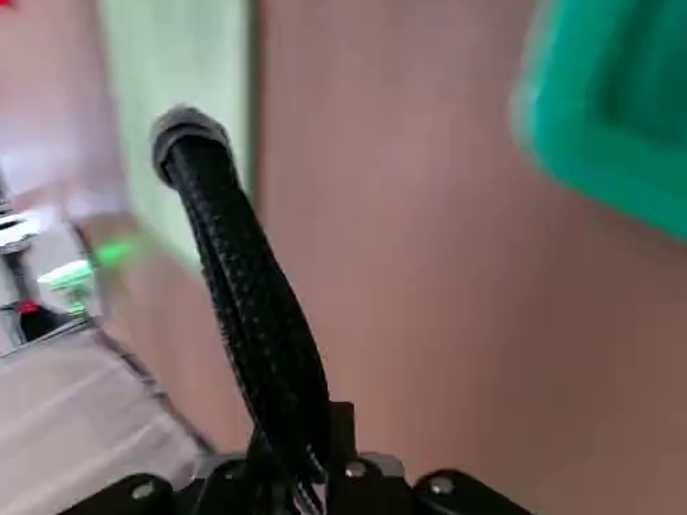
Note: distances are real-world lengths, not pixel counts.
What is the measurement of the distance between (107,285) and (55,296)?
0.341ft

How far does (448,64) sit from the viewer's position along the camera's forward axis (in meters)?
0.299

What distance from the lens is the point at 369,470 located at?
0.111 meters

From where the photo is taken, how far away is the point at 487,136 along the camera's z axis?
0.298 meters

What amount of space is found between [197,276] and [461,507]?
2.062ft

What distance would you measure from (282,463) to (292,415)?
0.038ft

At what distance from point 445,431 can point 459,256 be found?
0.166m

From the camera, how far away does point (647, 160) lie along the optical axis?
0.231 metres

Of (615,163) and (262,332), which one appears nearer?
(262,332)

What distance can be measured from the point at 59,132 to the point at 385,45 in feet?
2.601

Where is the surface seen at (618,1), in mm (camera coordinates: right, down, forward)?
(117, -109, 216)

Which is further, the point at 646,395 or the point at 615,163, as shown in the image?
the point at 646,395

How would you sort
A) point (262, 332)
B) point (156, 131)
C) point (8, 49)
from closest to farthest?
1. point (262, 332)
2. point (156, 131)
3. point (8, 49)

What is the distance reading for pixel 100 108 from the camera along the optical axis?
72.0 cm

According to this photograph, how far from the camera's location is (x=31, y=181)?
1220 millimetres

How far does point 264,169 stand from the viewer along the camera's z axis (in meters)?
0.481

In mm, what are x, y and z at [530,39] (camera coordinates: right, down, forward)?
(96, -112, 259)

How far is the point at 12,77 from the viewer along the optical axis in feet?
3.288

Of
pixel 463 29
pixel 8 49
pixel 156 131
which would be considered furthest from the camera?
pixel 8 49

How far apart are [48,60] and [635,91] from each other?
0.874 metres

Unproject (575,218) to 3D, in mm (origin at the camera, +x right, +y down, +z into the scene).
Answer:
(126, -21, 279)

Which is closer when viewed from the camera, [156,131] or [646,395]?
[156,131]

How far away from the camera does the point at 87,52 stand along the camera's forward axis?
26.83 inches
